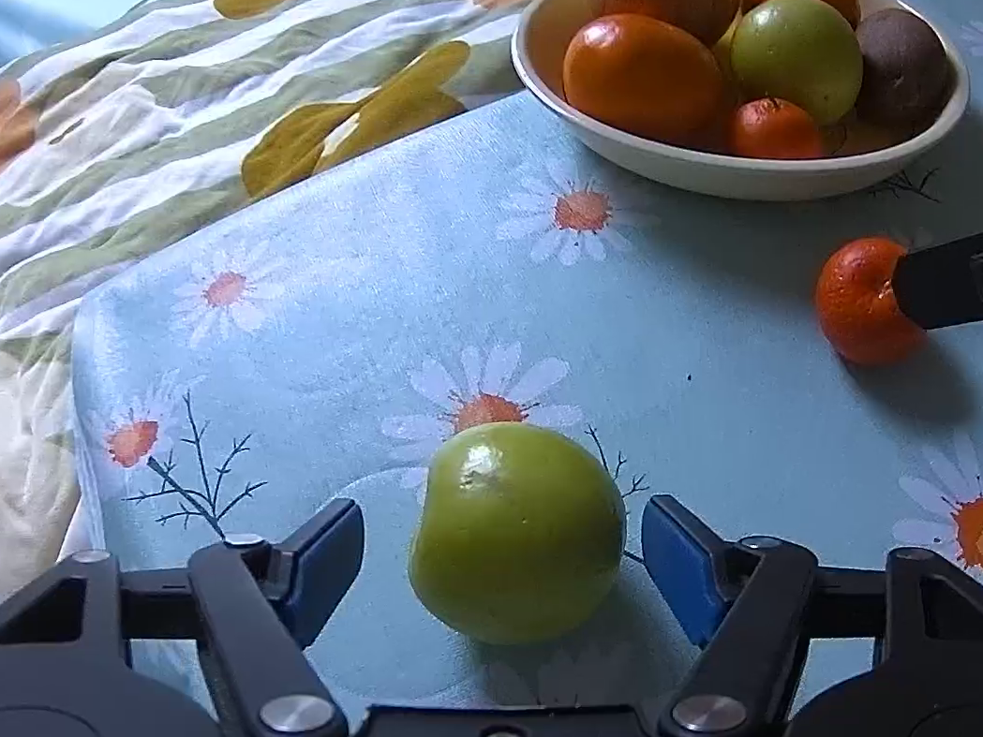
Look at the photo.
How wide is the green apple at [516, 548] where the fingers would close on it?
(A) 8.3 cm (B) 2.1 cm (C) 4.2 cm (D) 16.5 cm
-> (C)
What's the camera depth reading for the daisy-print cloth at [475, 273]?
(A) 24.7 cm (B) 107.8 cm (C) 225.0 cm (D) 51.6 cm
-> (A)
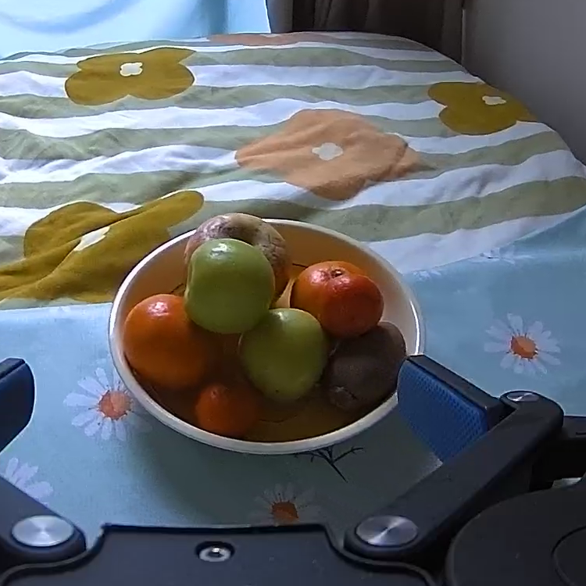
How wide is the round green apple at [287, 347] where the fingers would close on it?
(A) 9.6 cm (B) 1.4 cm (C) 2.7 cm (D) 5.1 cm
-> (D)
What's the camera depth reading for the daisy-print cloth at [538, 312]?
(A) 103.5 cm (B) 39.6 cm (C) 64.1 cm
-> (B)
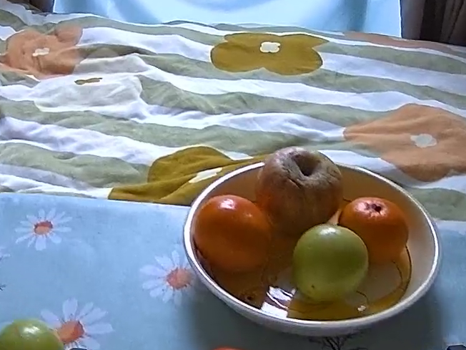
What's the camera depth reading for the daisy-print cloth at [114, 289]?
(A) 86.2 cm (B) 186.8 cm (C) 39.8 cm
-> (C)
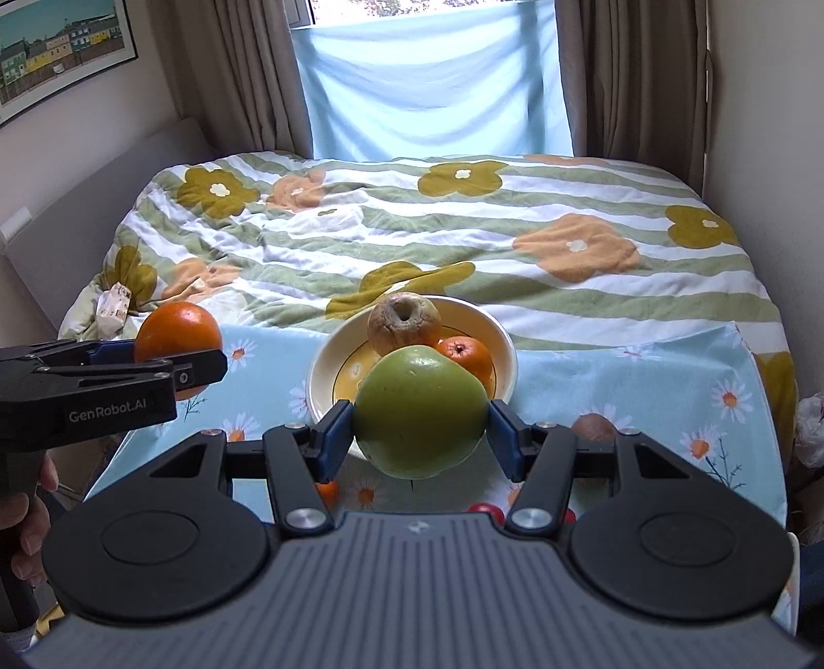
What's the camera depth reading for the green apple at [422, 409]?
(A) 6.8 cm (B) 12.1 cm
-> (B)
